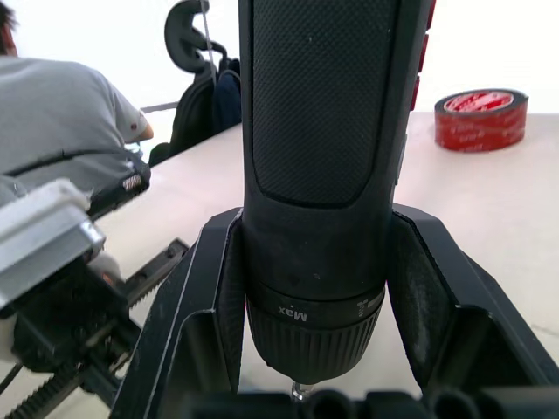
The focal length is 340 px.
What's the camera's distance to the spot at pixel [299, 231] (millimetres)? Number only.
73
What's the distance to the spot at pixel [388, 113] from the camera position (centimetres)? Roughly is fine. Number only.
6
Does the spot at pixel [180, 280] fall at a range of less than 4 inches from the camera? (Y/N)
Y
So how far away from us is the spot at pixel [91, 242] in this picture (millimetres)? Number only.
100
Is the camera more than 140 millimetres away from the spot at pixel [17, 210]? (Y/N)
N
